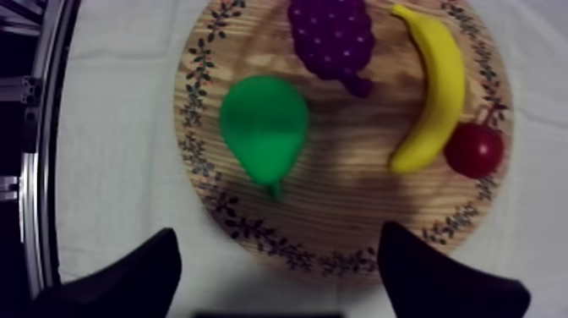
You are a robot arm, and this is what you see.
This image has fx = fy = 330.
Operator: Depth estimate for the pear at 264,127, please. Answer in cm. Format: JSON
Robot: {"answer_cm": 21.2}
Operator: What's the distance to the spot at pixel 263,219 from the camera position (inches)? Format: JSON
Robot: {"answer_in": 10.0}
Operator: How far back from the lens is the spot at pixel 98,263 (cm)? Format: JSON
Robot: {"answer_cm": 25.8}
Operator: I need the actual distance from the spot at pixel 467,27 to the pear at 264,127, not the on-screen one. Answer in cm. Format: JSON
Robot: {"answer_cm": 20.8}
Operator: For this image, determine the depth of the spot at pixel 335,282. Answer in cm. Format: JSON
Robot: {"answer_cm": 24.9}
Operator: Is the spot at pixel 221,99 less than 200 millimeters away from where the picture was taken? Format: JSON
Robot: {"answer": false}
